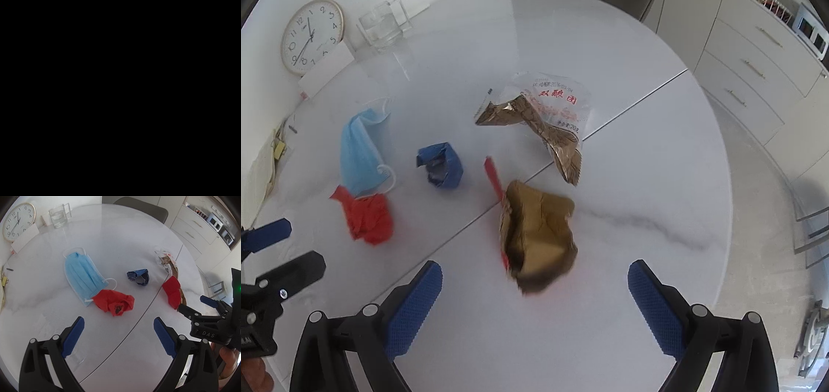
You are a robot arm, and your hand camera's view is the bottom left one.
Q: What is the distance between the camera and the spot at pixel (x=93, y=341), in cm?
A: 17.3 centimetres
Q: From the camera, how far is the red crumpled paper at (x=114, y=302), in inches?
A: 6.3 inches
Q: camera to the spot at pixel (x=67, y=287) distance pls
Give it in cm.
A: 20.8 centimetres
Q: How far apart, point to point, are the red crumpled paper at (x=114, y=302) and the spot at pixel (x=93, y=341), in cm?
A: 9.8 centimetres
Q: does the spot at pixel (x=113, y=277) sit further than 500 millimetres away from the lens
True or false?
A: false
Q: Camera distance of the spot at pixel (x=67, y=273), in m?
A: 0.218 metres
